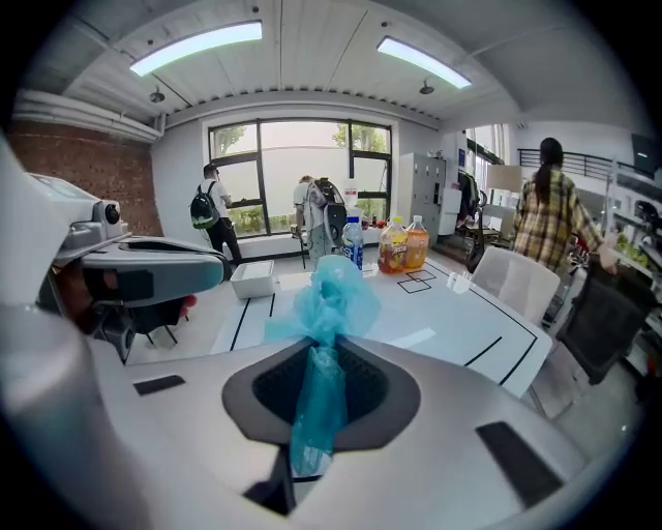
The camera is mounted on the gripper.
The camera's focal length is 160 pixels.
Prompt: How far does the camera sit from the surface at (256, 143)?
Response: ~2.30 m

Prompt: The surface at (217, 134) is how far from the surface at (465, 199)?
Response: ~5.45 m

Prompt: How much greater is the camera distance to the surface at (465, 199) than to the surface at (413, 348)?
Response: ~2.59 m

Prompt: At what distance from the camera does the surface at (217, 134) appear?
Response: ~2.04 m

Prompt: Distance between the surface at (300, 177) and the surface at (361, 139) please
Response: ~1.49 m

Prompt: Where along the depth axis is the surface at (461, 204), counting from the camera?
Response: ~2.91 m

